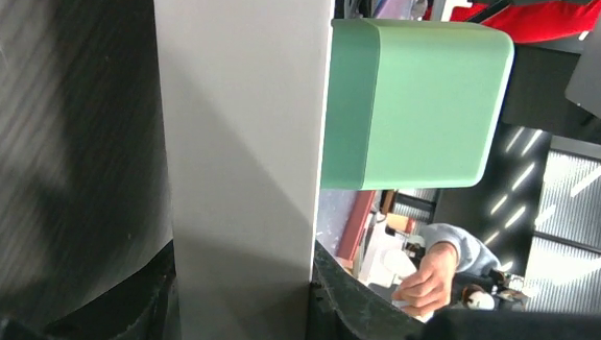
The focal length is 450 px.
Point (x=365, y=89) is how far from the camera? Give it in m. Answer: 0.108 m
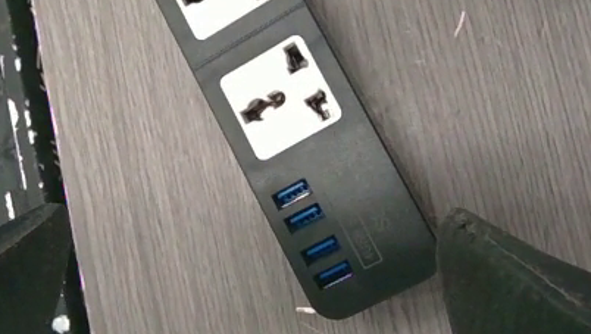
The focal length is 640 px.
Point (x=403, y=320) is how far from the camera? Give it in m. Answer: 0.245 m
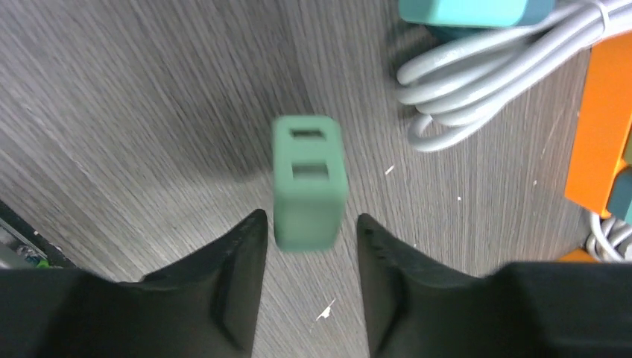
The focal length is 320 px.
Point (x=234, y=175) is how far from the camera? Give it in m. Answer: 0.159 m
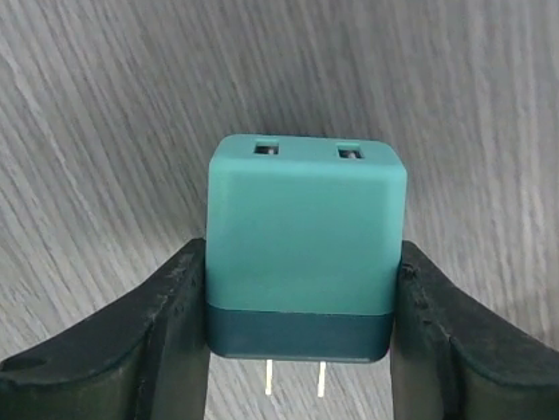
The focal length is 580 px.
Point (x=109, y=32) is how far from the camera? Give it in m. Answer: 0.129 m
